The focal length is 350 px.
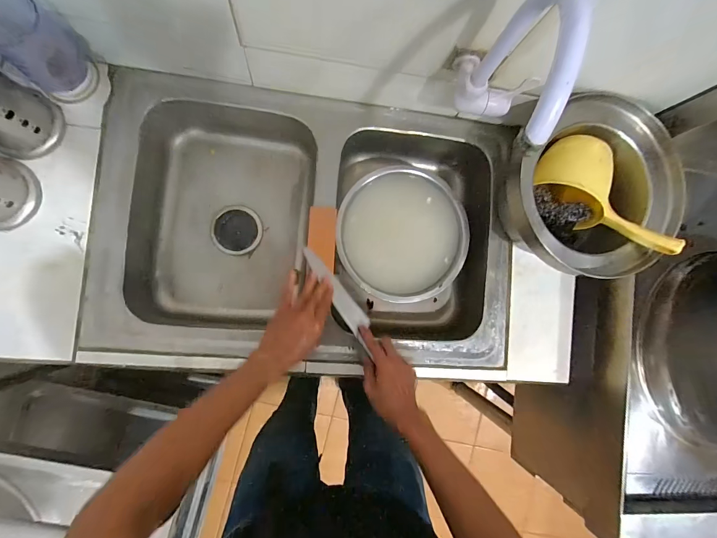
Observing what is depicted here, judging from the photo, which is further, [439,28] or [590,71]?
[590,71]

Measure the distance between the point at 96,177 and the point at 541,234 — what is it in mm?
760

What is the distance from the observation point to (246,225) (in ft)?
2.48

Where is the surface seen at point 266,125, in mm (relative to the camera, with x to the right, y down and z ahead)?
(-200, -312, 759)

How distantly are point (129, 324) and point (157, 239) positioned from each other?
0.613 ft

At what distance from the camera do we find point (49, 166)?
1.897 ft

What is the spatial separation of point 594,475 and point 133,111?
1102mm

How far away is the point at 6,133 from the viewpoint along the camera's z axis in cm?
50.2

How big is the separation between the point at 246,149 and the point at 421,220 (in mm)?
413

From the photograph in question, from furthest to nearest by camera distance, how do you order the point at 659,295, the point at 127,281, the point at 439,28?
the point at 659,295
the point at 127,281
the point at 439,28

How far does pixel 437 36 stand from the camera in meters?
0.50

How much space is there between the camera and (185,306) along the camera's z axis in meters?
0.72

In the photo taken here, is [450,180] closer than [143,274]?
No

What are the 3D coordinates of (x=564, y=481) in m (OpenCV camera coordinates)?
(0.448, 0.461, 0.757)

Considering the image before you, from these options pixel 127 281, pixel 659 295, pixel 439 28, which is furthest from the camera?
pixel 659 295

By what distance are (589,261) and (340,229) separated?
17.68 inches

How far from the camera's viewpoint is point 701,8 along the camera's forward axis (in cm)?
52.2

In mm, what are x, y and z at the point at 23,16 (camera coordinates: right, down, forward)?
(-423, -319, 441)

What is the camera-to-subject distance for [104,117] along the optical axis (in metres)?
0.60

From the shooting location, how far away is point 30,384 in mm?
747

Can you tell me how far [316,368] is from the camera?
0.65m

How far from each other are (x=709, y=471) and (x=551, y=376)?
39.6cm

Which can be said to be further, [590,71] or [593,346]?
[593,346]
